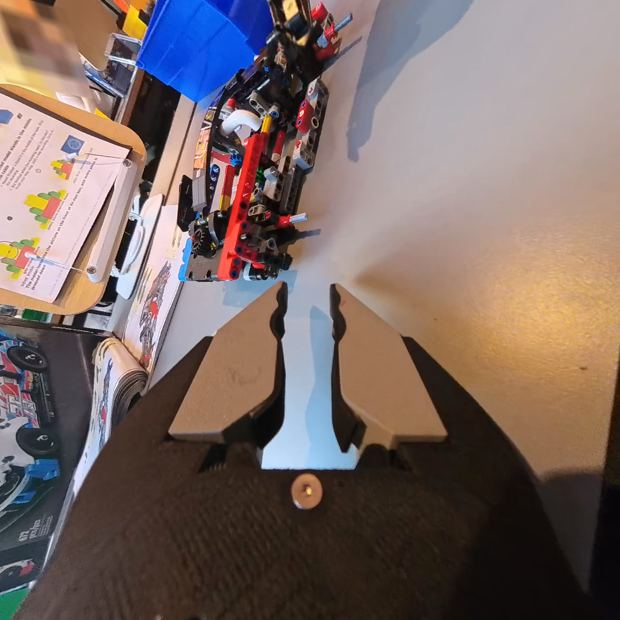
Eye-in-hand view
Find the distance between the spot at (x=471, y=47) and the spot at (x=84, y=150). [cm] 56.2 centimeters.
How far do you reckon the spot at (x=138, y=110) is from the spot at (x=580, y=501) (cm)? 224.0 centimeters.
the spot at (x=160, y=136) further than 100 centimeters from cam Yes.
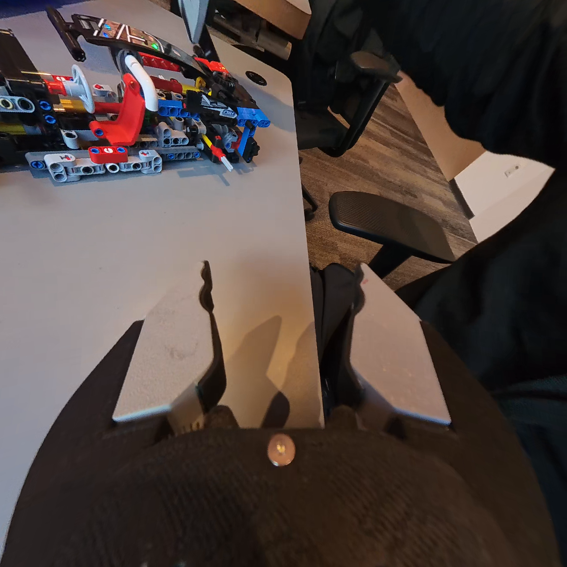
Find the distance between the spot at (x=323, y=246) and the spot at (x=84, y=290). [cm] 121.8 centimeters.
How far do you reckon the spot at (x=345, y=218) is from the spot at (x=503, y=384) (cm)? 24.0 centimeters.
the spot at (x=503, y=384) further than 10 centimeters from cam Yes.
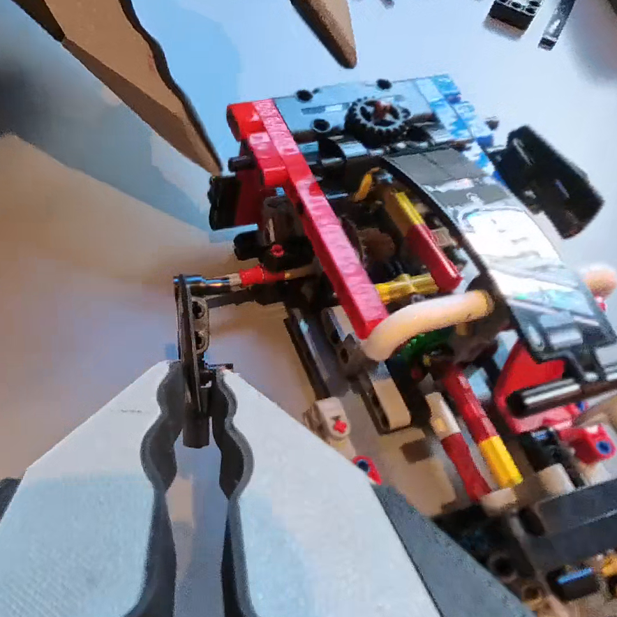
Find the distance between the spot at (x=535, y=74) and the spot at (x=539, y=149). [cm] 16.2 centimeters.
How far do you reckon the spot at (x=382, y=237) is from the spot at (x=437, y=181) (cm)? 2.6 centimeters.
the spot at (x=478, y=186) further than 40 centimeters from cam No.
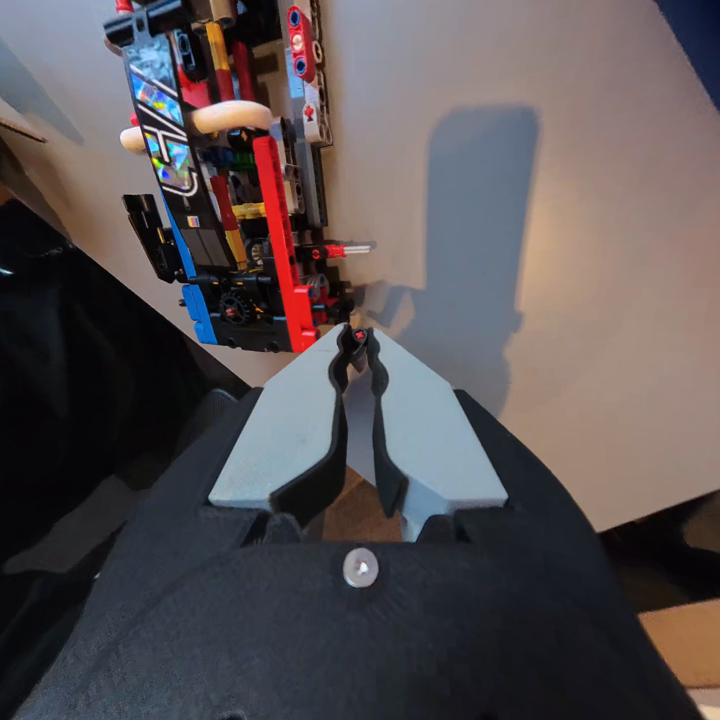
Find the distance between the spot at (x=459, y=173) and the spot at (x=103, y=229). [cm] 28.4 centimeters.
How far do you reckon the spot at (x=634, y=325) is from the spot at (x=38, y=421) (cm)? 48.9 centimeters.
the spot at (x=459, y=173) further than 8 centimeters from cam Yes.
